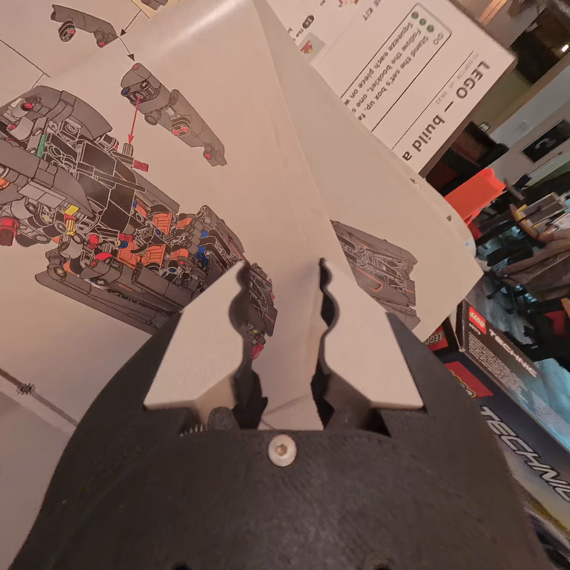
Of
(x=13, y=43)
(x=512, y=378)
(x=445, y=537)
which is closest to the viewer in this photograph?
(x=445, y=537)

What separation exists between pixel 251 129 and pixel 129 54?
6.6 centimetres

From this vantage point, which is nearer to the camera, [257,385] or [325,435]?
[325,435]

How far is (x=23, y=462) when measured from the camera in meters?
0.218

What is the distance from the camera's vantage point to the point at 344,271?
157 mm

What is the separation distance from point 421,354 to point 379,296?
9.3 cm

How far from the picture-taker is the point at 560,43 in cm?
467.5

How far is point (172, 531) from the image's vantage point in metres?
0.039

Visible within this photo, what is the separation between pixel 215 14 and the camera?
0.120 m

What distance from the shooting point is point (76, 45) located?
129 millimetres

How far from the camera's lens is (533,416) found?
0.596 ft

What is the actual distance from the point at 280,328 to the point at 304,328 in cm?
1.6

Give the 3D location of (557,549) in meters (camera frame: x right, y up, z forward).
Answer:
(0.278, -0.270, 0.244)

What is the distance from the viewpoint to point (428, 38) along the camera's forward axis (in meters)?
0.153

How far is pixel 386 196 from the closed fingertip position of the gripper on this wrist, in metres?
0.078

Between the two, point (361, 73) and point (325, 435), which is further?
point (361, 73)

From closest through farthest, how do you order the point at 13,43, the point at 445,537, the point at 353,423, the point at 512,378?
the point at 445,537 < the point at 353,423 < the point at 13,43 < the point at 512,378

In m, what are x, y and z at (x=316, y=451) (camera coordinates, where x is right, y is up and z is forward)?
(0.007, -0.034, 0.049)

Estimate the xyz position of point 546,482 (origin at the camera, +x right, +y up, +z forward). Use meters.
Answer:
(0.225, -0.170, 0.206)

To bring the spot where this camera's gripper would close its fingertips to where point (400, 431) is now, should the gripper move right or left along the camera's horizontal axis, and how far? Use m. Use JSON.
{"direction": "right", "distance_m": 0.027}

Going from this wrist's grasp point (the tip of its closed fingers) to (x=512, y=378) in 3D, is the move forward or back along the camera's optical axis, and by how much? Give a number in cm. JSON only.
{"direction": "forward", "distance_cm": 4.2}

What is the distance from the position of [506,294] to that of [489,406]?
4.316 metres

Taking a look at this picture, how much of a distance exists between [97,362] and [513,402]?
0.283 m

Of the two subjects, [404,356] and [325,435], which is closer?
[325,435]

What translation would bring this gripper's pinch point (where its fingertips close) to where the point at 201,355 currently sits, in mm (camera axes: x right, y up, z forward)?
(-26, -37, -78)

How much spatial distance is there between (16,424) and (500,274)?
12.927 ft

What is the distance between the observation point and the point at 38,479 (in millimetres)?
217
